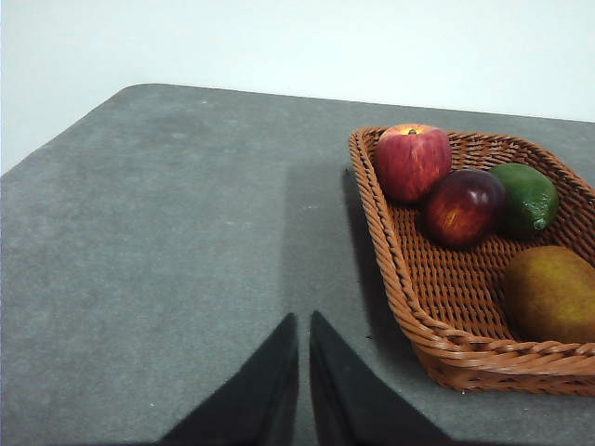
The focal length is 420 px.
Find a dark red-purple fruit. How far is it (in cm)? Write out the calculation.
Location: (462, 205)
Edge pixels: (428, 233), (500, 180)
Span in the image = sqrt((500 - 428)^2 + (233 - 180)^2) = 89 px
Physical span ≈ 6.7 cm
Distance from the camera = focal length * physical span / span in the image = 420 * 6.7 / 89 = 31.6 cm
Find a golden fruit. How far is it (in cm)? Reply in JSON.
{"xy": [549, 293], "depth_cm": 24.9}
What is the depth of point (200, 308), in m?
0.280
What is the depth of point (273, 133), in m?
0.556
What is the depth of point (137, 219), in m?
0.359
